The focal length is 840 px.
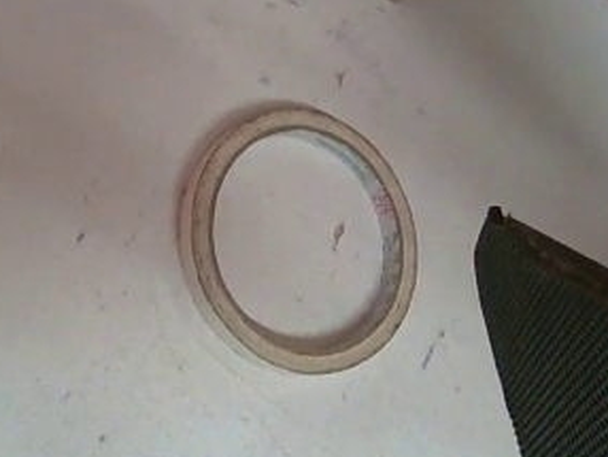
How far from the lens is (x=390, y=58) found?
0.342 meters

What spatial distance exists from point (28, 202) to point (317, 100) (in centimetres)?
12.0

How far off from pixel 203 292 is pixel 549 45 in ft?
0.733

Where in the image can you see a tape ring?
(302,239)

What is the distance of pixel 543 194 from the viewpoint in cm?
37.3

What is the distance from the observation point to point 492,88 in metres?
0.370

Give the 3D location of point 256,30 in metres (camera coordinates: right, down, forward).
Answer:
(-0.018, -0.074, 0.308)

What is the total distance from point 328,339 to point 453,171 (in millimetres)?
95

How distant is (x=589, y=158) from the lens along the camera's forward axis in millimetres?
395

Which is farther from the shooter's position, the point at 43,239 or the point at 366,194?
the point at 366,194

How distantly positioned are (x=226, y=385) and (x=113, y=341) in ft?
0.133

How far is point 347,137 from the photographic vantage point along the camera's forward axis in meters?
0.312

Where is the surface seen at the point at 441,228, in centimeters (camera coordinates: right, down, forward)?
(5.3, -0.1, 33.7)

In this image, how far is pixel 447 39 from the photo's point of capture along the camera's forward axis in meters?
0.362

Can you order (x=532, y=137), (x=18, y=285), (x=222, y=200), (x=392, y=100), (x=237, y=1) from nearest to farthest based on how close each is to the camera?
(x=18, y=285) < (x=222, y=200) < (x=237, y=1) < (x=392, y=100) < (x=532, y=137)

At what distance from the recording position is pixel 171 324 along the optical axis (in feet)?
0.878

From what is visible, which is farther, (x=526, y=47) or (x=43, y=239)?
(x=526, y=47)

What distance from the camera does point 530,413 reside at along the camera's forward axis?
0.428 ft
